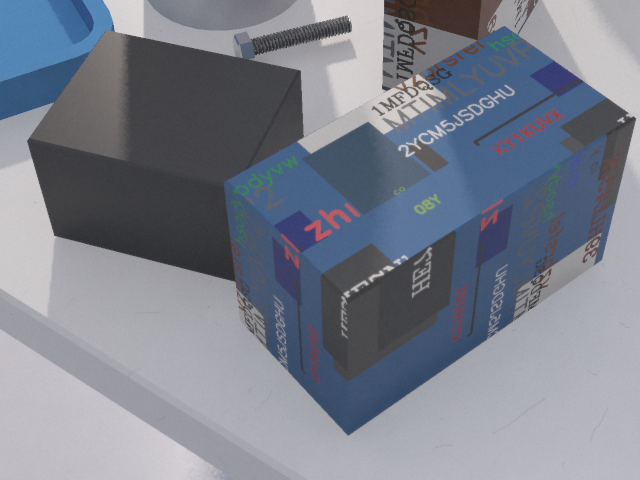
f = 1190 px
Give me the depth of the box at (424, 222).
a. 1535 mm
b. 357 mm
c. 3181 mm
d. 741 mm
b.
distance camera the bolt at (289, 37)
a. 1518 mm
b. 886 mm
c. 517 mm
c.
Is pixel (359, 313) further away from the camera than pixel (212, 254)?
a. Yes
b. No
b.
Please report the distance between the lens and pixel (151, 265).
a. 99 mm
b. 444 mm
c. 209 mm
b.
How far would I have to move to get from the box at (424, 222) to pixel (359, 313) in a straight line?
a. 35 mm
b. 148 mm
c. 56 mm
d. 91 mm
a.
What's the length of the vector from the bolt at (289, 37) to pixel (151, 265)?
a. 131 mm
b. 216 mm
a.
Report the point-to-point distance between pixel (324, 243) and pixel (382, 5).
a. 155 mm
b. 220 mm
b.
